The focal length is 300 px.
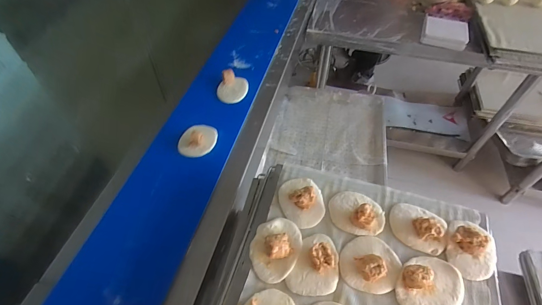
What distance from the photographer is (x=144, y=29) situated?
1047mm

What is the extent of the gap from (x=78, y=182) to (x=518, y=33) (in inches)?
77.51

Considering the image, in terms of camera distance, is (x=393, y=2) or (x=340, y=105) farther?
(x=393, y=2)

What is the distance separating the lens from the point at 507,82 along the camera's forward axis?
6.084ft

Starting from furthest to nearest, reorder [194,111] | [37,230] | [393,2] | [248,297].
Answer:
1. [393,2]
2. [37,230]
3. [194,111]
4. [248,297]

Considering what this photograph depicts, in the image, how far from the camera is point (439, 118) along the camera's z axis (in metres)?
1.714

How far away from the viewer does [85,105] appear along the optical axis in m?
1.634

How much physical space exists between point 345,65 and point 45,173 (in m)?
1.857

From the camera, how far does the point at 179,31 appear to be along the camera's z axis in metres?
1.248

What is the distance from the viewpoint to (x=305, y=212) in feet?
1.761

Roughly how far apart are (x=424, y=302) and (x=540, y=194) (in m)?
1.523

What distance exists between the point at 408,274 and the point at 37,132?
4.746 ft

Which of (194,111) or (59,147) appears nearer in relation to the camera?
(194,111)

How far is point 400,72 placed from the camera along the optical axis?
2.372m

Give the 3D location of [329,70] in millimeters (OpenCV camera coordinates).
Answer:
(402, -565, 2058)

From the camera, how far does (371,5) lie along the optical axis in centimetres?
131.1

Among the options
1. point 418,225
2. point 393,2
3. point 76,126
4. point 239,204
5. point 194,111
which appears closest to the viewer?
point 418,225

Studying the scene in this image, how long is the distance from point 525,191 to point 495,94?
73.0 centimetres

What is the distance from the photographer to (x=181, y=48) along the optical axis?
1.265 metres

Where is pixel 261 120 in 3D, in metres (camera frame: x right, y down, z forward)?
(-0.026, -0.088, 0.820)

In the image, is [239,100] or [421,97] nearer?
[239,100]

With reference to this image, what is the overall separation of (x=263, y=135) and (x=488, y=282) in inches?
22.89

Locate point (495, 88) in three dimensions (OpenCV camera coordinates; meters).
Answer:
(1.423, -0.408, 1.901)
